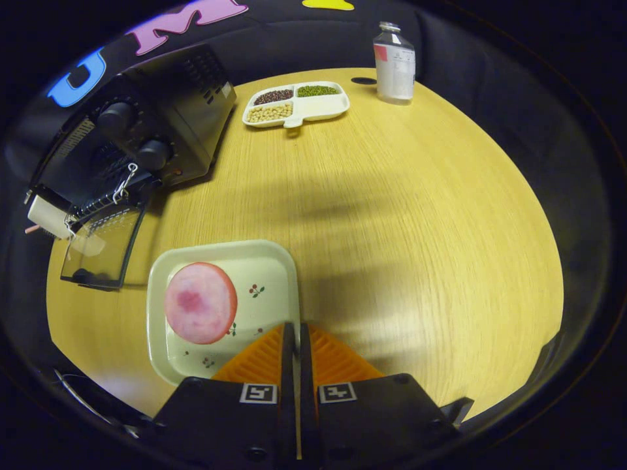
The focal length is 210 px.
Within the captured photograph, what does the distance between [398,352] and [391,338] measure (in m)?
0.01

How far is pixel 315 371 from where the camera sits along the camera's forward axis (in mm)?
82

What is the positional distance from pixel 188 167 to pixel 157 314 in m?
0.18

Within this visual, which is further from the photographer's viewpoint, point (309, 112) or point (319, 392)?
point (309, 112)

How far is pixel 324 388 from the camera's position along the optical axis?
0.204ft

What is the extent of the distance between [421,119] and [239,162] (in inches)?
10.19

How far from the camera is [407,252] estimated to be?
0.16 meters

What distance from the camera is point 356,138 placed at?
0.22 m

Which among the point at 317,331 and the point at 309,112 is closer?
the point at 317,331

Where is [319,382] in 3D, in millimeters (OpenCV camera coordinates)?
(5, 74, 72)

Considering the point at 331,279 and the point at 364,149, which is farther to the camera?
the point at 364,149

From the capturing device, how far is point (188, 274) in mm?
170

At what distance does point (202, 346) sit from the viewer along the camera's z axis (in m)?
0.14

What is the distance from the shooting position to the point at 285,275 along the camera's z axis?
0.17 meters

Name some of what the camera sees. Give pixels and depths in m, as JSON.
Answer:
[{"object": "worktop", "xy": [426, 228], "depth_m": 0.165}, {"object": "bean tray", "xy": [326, 108], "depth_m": 0.251}, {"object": "square plate", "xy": [269, 261], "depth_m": 0.175}]

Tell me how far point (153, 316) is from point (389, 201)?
0.26m

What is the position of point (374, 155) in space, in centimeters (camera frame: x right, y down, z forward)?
(6.6, -9.7, 20.7)

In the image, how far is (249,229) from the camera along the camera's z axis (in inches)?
7.72
